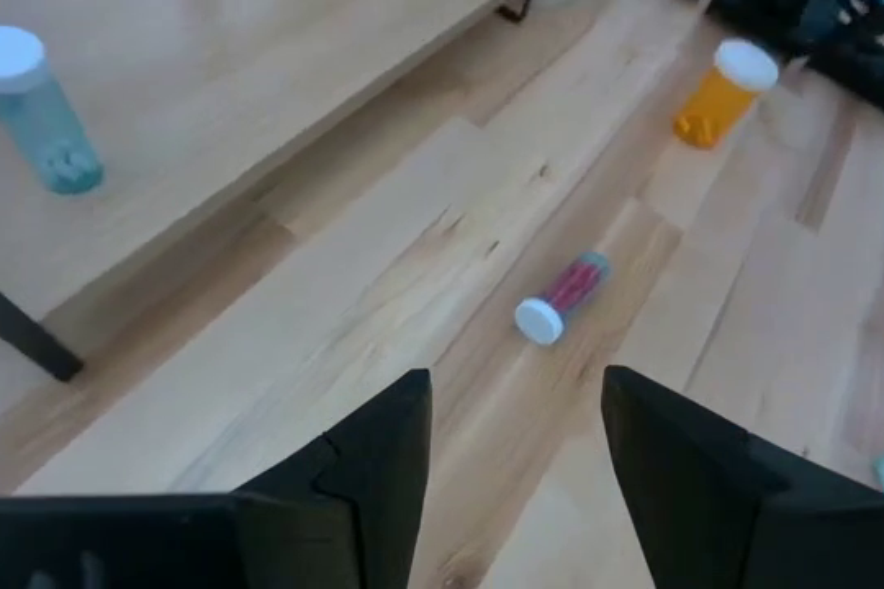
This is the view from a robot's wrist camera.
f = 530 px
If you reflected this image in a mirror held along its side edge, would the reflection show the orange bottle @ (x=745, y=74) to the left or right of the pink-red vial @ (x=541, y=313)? Left
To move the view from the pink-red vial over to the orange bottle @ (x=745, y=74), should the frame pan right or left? Right
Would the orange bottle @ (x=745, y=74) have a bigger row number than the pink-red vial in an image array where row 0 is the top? No
